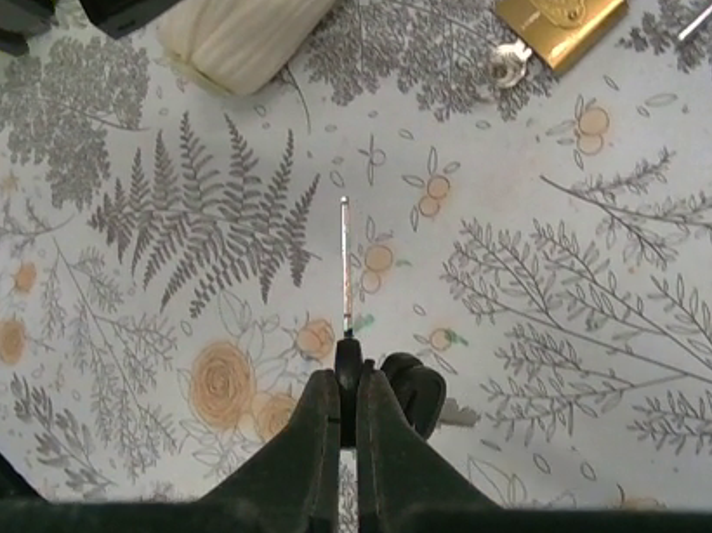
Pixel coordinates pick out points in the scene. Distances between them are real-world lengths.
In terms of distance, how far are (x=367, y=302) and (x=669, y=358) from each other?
0.114 m

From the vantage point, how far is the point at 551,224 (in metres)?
0.238

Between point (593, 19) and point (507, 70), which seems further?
point (507, 70)

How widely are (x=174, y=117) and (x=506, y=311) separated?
0.206m

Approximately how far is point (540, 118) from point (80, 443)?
0.925 feet

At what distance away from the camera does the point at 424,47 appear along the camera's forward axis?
10.92 inches

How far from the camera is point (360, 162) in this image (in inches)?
11.29

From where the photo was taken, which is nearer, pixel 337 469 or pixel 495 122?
pixel 337 469

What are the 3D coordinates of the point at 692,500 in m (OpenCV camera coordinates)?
(0.102, 0.071, 0.201)

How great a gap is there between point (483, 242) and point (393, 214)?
41 millimetres

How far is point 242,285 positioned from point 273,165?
0.056 metres

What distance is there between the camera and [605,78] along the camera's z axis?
0.774ft

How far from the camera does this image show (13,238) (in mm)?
422

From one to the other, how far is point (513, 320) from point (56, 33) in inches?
13.56

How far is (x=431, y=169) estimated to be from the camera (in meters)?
0.267

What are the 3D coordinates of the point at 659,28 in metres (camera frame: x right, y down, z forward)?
(0.101, -0.079, 0.229)

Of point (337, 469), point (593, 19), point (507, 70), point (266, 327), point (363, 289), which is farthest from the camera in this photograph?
point (266, 327)

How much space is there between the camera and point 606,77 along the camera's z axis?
0.236 m

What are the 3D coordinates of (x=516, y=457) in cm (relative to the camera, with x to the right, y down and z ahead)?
(5.6, 6.6, 23.2)

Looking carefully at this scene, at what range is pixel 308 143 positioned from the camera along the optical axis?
0.303 meters

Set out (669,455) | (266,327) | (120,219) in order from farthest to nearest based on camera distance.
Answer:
1. (120,219)
2. (266,327)
3. (669,455)

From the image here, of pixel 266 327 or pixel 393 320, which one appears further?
pixel 266 327

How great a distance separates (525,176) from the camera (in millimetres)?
246
